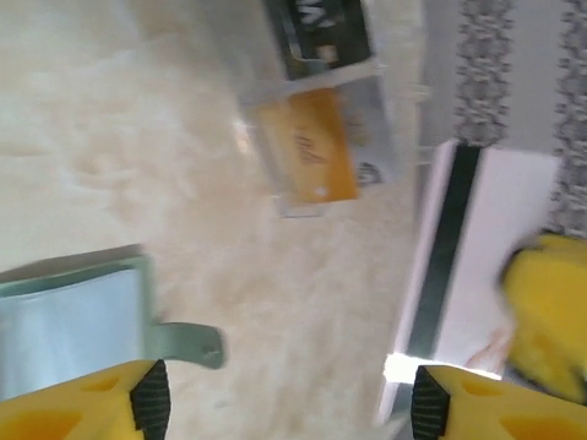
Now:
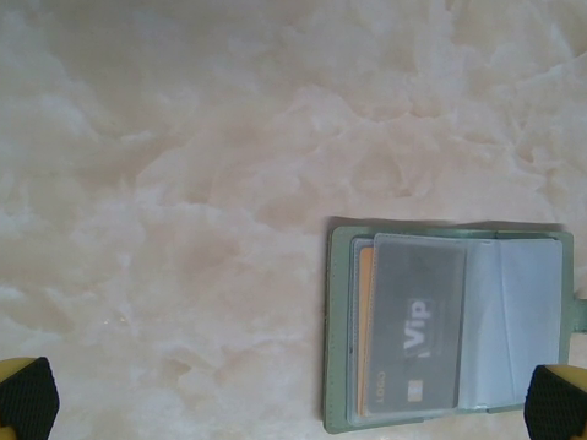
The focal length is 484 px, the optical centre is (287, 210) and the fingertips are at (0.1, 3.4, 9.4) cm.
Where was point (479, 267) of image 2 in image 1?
[23, 334]
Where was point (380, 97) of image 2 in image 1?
out of view
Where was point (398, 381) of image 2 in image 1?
out of view
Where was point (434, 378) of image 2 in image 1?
out of view
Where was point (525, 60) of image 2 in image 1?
[79, 40]
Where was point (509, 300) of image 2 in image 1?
[73, 359]
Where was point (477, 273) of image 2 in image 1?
[20, 344]
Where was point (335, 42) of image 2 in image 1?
out of view
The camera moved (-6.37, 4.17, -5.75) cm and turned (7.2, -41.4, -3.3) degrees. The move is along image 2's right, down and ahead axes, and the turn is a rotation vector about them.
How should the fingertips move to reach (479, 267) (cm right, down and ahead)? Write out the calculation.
Same point in image 1: (23, 334)
Lens distortion: small
Corrected for the turn = (23, 334) rotated by (-7.2, 41.4, 3.3) degrees = (387, 382)
Parallax in y = 382 - 267 = 115 px
Pixels from centre = 382 - 210 = 172 px
Depth = (focal length · move down - pixels from centre · move ahead) / parallax = (484 · 4.17 - 172 · (-5.75)) / 115 = (2018.28 - (-989)) / 115 = 3007.28 / 115 = 26.2 cm
Right of the camera = (x - centre x) · depth / focal length = (479 - 287) · 26.2 / 484 = 10.4 cm
Down from the camera = (y - centre y) · depth / focal length = (267 - 210) · 26.2 / 484 = 3.1 cm
Offset = (right, down, depth) - fingertips = (10.4, 3.1, 26.2) - (0.1, 3.4, 9.4) = (10.3, -0.3, 16.8) cm
Would closing now pinch that exact spot? no
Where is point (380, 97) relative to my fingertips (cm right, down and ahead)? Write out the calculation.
Same point in image 1: out of view, so can't triangulate
Estimated depth ≈ 25.5 cm
Right of the camera = (x - centre x) · depth / focal length = (380 - 287) · 25.5 / 484 = 4.9 cm
Down from the camera = (y - centre y) · depth / focal length = (97 - 210) · 25.5 / 484 = -6.0 cm
Offset = (right, down, depth) - fingertips = (4.9, -6.0, 25.5) - (0.1, 3.4, 9.4) = (4.8, -9.4, 16.1) cm
Would closing now pinch that exact spot? no
